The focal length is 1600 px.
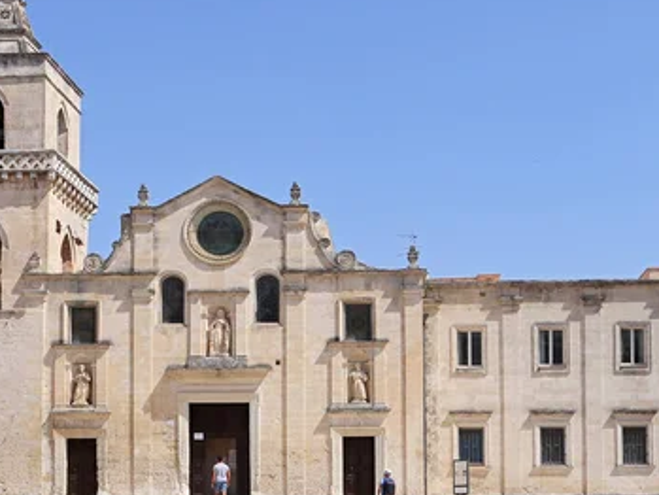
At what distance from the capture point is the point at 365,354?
4814cm

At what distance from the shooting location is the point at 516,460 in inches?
1904

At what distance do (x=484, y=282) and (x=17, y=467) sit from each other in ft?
49.7

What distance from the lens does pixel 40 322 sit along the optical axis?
4874 centimetres

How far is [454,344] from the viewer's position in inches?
1922

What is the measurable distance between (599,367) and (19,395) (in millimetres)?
17600

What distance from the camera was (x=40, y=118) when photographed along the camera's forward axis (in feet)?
163

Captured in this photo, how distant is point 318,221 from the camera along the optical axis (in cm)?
4943

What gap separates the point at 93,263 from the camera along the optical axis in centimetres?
4920

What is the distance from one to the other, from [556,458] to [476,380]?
10.9 ft

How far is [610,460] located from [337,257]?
10.3 meters

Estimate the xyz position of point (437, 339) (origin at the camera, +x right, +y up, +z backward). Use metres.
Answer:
(3.28, -2.79, -48.85)

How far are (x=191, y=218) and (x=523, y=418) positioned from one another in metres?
11.8

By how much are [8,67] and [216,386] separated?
11929 mm

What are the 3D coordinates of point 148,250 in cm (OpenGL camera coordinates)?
(-555, -9, -4898)

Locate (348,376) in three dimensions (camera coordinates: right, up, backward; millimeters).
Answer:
(567, -3887, -48188)

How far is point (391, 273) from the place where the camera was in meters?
48.3

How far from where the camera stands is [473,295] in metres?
48.9
